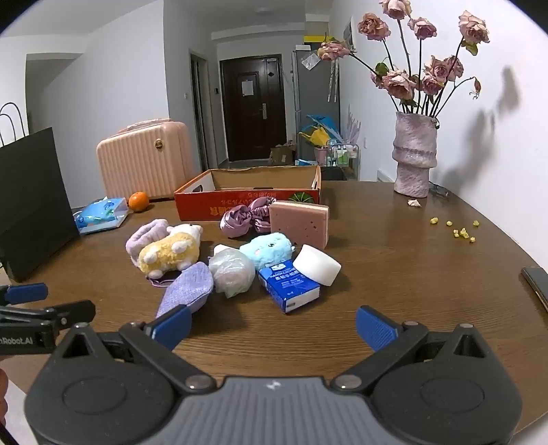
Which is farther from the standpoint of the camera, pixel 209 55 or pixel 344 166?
pixel 209 55

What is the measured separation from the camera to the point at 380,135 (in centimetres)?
147.5

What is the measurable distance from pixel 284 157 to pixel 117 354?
4.51 meters

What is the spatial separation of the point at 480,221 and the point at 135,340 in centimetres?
73.5

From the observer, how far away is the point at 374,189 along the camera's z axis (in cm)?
71.1

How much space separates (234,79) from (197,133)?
1650mm

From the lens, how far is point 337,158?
78.96 inches

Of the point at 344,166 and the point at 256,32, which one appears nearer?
the point at 344,166

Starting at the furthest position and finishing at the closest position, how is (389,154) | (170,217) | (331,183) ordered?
(389,154), (331,183), (170,217)

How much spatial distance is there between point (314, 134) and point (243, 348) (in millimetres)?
2805

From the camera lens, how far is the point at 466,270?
351mm

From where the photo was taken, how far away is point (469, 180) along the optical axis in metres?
0.60

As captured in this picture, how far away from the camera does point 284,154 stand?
4.28 metres

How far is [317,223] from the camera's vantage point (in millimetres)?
416

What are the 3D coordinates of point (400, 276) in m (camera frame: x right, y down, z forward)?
(0.194, 0.045, 0.357)

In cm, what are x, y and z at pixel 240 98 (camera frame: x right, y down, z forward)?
(-66.8, -286.9, 428.9)

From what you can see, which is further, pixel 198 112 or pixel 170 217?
pixel 198 112

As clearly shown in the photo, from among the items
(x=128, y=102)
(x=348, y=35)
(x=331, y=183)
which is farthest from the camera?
(x=128, y=102)

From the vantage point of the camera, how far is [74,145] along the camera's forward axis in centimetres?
262.1

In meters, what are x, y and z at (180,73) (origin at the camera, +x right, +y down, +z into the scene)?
(-1.233, -2.279, 2.596)

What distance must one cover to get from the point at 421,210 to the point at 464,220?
0.12 m

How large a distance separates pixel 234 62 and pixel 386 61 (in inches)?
156.27

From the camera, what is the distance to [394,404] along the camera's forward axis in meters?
0.04
